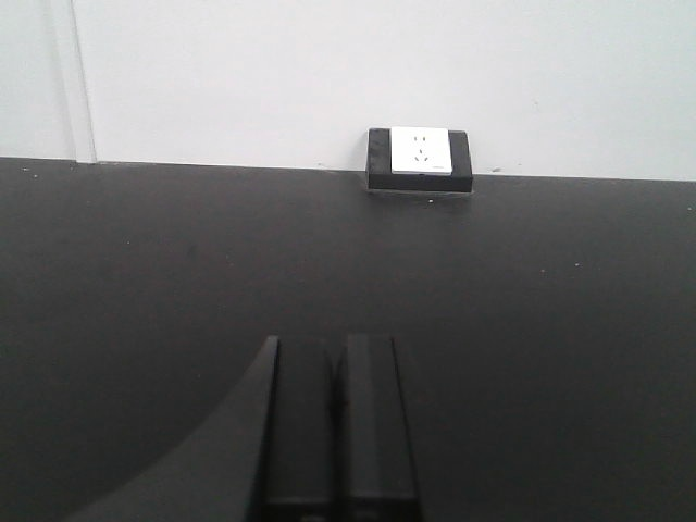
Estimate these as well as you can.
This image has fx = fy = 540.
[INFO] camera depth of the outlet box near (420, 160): 76 cm
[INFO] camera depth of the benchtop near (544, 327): 45 cm
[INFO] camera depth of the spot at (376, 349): 11 cm
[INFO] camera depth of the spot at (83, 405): 35 cm
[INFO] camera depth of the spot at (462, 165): 76 cm
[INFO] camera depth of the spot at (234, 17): 75 cm
